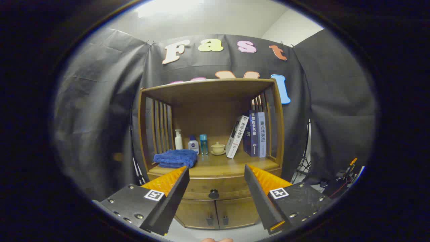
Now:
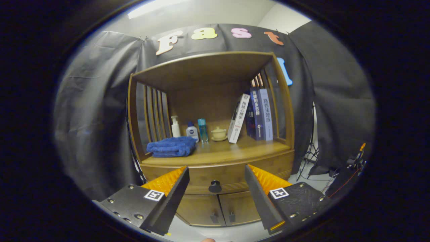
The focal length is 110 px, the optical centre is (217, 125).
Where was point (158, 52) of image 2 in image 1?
[165, 61]
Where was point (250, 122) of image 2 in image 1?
[247, 140]
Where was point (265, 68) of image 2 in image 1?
[265, 91]
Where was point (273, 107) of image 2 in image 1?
[268, 128]
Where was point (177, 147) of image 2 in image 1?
[182, 160]
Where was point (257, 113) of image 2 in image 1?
[254, 134]
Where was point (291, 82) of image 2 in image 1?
[289, 100]
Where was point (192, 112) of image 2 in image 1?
[194, 126]
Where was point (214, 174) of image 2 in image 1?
[213, 184]
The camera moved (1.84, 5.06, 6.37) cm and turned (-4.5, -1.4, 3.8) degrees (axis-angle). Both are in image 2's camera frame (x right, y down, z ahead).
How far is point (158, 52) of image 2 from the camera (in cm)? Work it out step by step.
Same point in image 1: (165, 61)
Lens distortion: too large to triangulate
Depth ≈ 67.6 cm
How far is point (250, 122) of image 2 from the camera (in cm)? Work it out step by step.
Same point in image 1: (247, 140)
Lens distortion: small
With the camera's turn undone = (247, 140) rotated by (4.5, 1.4, -3.8) degrees = (250, 129)
Disparity in y = 129 - 122 = 7 px, too small to triangulate
Depth ≈ 53.2 cm
